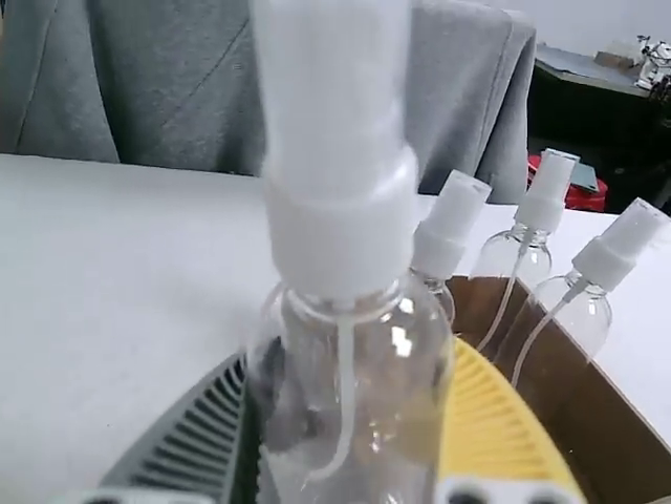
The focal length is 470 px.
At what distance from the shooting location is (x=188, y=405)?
0.303 ft

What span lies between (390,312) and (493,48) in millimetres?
464

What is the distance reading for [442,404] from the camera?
92mm

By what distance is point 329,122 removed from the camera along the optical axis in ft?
0.204

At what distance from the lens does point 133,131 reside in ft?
1.556

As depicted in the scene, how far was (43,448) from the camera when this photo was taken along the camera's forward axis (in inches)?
8.73

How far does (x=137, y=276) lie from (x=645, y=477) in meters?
0.325

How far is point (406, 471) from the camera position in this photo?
9.1 cm

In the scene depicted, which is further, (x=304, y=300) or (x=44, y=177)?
(x=44, y=177)

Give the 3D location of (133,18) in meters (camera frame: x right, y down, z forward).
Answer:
(-0.173, -0.198, 0.402)

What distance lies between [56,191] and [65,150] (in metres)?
0.088

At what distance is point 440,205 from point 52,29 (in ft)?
1.253

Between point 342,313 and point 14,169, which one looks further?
point 14,169

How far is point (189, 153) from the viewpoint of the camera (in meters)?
0.487

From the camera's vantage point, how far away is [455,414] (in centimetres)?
9.0

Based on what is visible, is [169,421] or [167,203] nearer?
[169,421]

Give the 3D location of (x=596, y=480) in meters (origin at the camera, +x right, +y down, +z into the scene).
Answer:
(0.145, 0.128, 0.266)

